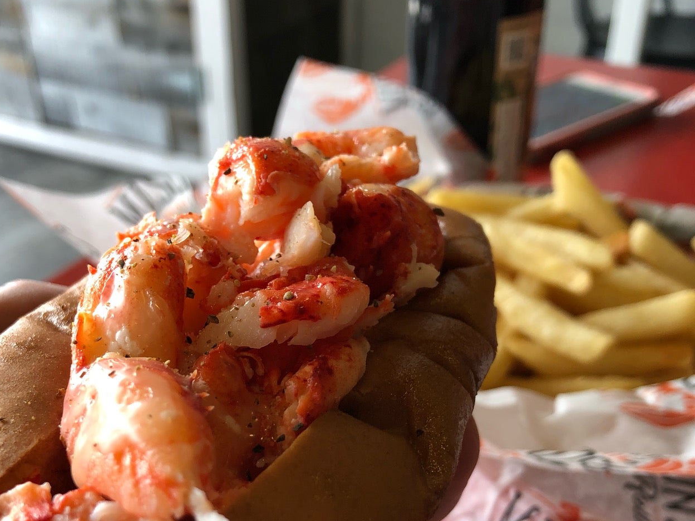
Could you estimate how far the bottle label is from the camera? Report lengths in cm. Number only. 60.7
how far away is the bottle label @ 512,90 from the spot at pixel 565,265
Report lengths in cm. Number only. 13.3
Estimate how far from the lens the spot at pixel 301,240 is. Report lengths in cm. Number only. 36.4
depth of the spot at pixel 565,265
Report lengths in cm. Number only. 51.5
Measure the spot at pixel 518,434 to the spot at pixel 613,443, straight line. Report lengths in cm. Number only. 3.7
